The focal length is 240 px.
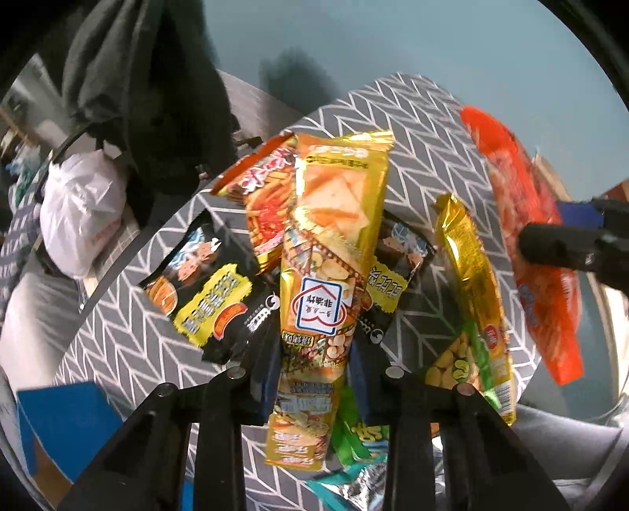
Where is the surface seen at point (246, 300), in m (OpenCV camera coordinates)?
(-0.045, 0.024, 0.160)

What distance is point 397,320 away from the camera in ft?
0.59

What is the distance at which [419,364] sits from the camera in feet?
0.57

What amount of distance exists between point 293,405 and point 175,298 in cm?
10.9

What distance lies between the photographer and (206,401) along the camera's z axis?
0.199ft

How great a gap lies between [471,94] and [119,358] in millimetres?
534

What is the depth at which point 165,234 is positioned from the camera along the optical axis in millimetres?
191

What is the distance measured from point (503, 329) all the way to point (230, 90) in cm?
102.7

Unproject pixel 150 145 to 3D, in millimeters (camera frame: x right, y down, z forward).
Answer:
(-196, -146, 217)

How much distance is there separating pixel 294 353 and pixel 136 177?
607 millimetres

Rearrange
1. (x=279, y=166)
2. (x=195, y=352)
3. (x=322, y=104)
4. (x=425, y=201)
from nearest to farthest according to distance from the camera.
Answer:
1. (x=279, y=166)
2. (x=195, y=352)
3. (x=425, y=201)
4. (x=322, y=104)

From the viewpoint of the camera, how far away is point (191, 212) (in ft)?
0.65

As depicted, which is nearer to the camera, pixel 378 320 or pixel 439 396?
pixel 439 396

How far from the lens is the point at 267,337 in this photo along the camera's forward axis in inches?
3.99

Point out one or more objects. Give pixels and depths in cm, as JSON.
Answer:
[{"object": "chevron cloth", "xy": [432, 130], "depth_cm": 22.7}, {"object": "yellow packet", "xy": [322, 251], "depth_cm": 9.8}]

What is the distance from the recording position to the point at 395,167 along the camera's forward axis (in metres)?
0.21

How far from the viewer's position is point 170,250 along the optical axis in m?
0.19

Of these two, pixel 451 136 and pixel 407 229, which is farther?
pixel 451 136
